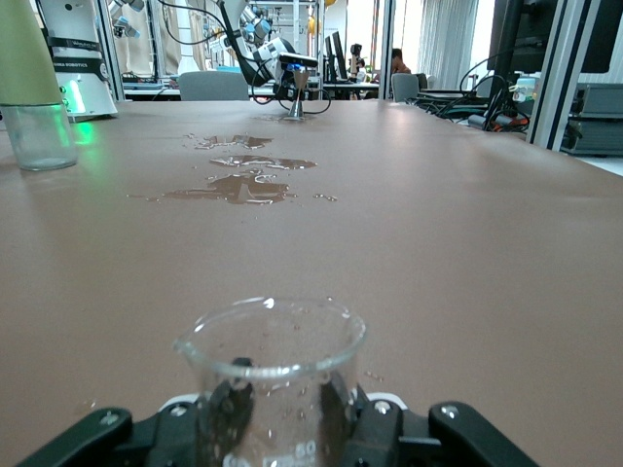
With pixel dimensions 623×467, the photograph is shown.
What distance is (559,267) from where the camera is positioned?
10.71 inches

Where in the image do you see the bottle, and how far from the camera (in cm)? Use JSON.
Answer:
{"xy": [28, 78], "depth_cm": 46.7}

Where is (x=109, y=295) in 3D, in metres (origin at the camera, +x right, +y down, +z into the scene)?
(-0.128, 0.038, 0.235)

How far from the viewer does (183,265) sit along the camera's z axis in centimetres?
27.2

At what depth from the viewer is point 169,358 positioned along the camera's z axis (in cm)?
18.4

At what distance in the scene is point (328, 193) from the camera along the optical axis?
0.43 metres

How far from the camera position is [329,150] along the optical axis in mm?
650

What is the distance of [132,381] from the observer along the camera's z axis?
6.69 inches

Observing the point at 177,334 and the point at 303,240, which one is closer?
the point at 177,334

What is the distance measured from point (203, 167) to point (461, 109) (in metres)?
0.96

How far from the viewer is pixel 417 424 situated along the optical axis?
0.11 meters

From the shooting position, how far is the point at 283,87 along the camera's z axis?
1.03 metres

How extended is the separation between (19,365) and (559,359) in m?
0.26

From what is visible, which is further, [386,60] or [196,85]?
[196,85]

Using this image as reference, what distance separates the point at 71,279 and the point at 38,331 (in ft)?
0.19

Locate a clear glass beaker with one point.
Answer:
[272, 371]

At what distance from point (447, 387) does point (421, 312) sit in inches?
2.25

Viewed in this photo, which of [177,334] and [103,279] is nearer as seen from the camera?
[177,334]

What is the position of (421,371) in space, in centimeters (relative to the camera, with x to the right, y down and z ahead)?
(5.1, 6.4, 17.7)
